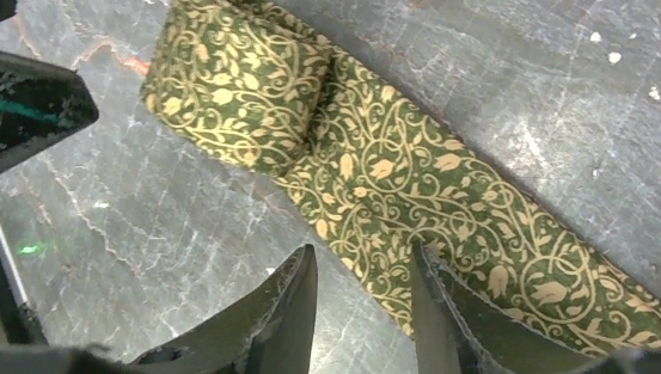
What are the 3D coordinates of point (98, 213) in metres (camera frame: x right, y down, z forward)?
(-0.114, 0.013, 0.264)

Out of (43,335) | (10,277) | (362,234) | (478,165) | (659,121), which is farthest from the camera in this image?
(10,277)

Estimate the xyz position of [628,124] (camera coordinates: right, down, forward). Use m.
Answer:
(0.075, -0.016, 0.125)

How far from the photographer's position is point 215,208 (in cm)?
21.4

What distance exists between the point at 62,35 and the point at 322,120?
0.628 ft

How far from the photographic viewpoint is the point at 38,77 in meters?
0.117

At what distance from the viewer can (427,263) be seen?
12.4 centimetres

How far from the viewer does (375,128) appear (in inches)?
6.22

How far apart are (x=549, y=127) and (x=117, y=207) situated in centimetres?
20.1

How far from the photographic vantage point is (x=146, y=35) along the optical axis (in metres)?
0.243

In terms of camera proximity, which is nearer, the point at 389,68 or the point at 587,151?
the point at 587,151

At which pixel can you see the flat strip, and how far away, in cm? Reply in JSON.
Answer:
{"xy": [487, 221], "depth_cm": 13.8}

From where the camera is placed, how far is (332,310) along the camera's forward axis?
0.178 metres

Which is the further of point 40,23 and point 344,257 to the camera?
point 40,23

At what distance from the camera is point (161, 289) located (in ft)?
0.766

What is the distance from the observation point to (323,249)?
18.1 centimetres

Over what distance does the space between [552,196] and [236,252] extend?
0.402ft

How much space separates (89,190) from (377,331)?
6.95 inches
